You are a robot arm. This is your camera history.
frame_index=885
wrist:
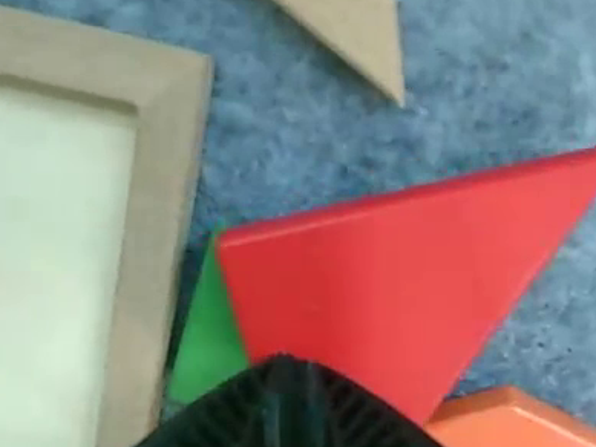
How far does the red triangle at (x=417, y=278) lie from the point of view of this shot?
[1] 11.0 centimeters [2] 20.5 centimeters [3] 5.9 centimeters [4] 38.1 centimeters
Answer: 1
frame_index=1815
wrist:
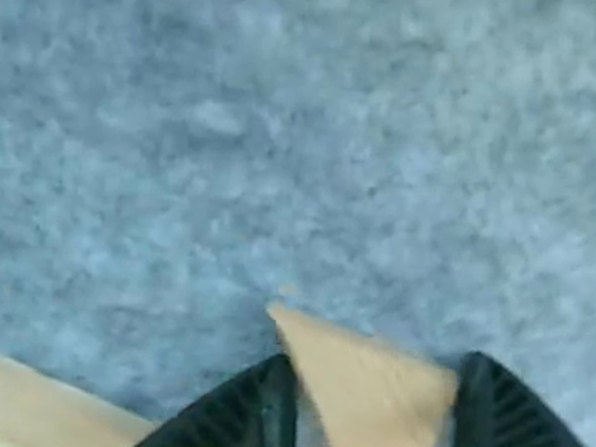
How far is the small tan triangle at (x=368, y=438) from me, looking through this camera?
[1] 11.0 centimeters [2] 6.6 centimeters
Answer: 1
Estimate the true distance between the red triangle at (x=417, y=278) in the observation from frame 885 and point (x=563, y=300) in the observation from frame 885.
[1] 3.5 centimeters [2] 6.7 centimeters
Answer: 1
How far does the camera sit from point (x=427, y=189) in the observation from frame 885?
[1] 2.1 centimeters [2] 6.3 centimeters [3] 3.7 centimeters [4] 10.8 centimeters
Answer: 4
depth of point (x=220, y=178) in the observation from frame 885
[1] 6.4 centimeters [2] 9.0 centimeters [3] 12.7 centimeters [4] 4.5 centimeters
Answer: 3
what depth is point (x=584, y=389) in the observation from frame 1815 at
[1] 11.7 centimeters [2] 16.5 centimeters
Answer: 1
